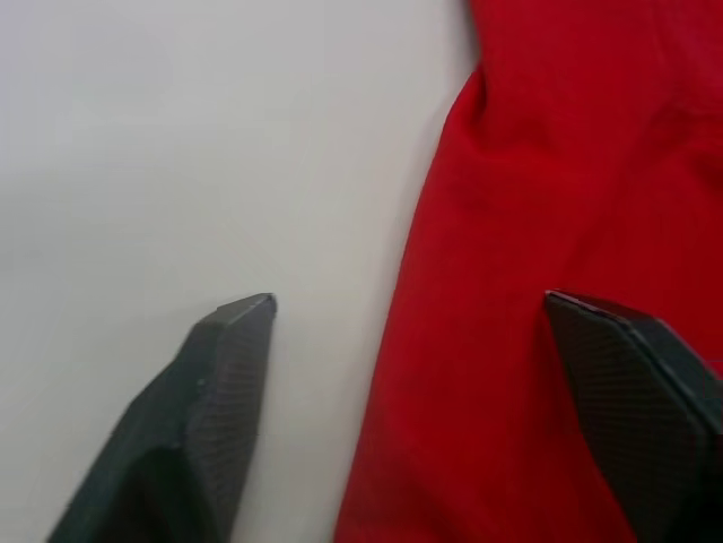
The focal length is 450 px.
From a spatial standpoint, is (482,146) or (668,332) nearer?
(668,332)

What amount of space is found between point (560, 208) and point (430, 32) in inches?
2.94

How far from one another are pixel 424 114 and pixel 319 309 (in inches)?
2.58

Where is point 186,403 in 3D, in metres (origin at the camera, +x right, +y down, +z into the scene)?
(-0.024, 0.018, 0.060)

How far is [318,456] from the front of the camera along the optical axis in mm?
91

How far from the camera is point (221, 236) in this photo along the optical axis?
0.106 meters

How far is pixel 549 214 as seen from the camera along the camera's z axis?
0.342 feet

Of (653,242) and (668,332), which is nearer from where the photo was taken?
(668,332)

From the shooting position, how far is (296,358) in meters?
0.097

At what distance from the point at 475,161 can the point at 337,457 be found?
74 millimetres

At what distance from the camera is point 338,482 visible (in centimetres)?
8.9

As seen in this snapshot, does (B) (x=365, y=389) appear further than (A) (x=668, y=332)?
Yes

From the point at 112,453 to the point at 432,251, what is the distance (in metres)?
0.070

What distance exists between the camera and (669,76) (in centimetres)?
12.3

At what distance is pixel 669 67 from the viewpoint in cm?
12.4

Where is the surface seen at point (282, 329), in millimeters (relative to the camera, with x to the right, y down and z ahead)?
(-17, 13, 99)

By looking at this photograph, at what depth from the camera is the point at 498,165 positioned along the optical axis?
0.352 ft

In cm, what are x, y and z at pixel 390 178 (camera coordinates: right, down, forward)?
(0.8, -2.4, 11.7)

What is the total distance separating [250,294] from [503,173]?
66 mm

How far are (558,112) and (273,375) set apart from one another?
3.78 inches

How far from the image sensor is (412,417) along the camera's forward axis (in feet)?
0.280
